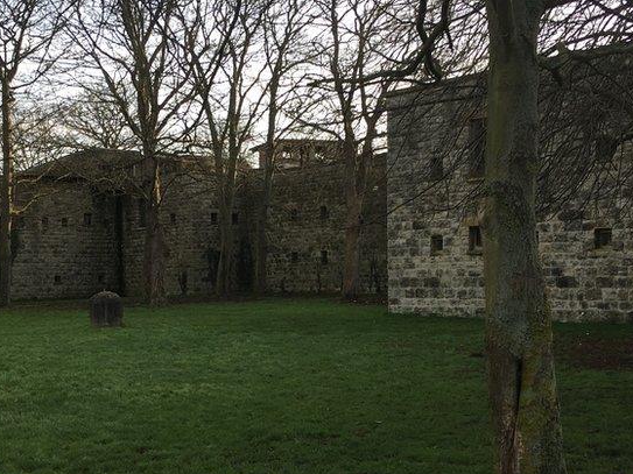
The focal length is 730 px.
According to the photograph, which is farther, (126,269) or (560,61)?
(126,269)

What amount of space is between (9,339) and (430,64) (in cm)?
1215

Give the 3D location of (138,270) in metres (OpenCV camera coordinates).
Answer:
(-8.04, 1.52, 32.33)

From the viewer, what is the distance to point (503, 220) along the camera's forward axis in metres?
4.32

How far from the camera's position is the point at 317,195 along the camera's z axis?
2886 cm

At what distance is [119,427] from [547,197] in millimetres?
5924

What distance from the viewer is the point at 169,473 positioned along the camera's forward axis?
5.81 meters

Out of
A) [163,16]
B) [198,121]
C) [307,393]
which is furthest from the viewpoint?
[198,121]

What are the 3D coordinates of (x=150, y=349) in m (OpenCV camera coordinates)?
(-2.94, 2.01, 12.72)

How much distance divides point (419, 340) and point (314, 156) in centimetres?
1667

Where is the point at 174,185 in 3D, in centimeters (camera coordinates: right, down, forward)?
(-613, -221, 3101)

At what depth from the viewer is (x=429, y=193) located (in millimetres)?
18693

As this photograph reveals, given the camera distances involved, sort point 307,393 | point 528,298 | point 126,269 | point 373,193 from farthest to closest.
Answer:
point 126,269
point 373,193
point 307,393
point 528,298

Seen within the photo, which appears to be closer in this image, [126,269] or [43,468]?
[43,468]

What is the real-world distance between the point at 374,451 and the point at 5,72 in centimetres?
2007

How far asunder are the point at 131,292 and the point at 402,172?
17650mm

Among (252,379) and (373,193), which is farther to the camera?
(373,193)

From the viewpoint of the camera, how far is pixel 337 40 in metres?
19.9

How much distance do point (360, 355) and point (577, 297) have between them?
6.63 metres

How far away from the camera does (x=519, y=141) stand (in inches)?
171

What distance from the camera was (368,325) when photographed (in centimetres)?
1656

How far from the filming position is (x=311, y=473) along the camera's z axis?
19.3 feet

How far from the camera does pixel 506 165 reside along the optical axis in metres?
4.34
